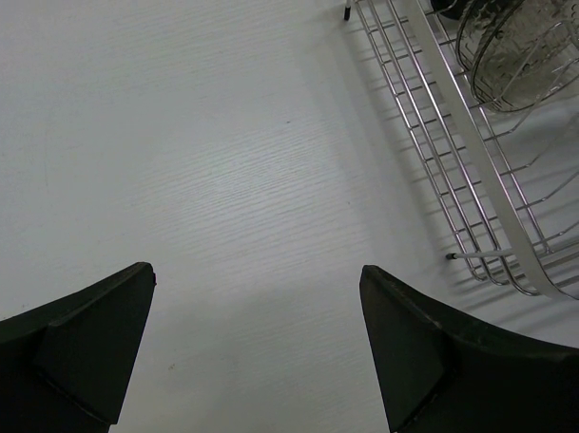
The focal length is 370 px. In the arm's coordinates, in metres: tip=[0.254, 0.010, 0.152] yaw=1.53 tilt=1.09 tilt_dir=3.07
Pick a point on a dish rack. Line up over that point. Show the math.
Dish rack: at (514, 247)
Where the gripper would land: (249, 291)
Error right in the image ≈ 0.145 m
Error up in the image ≈ 0.020 m
Image right, in the arm's axes = (cos(yaw), sin(yaw)) = (cos(1.53), sin(1.53)) = (0.041, 0.999)
Image up, in the arm's axes = (-sin(yaw), cos(yaw)) = (-0.999, 0.041)
Move = error right × image right + error up × image up = 0.145 × (0.041, 0.999) + 0.020 × (-0.999, 0.041) = (-0.014, 0.146) m
Target = tip + move = (0.254, 0.010) + (-0.014, 0.146) = (0.240, 0.156) m
Distance to move = √((-0.014)² + 0.146²) = 0.147 m
Lined up to begin with (within 0.02 m)? 0.147 ≥ 0.02, so no
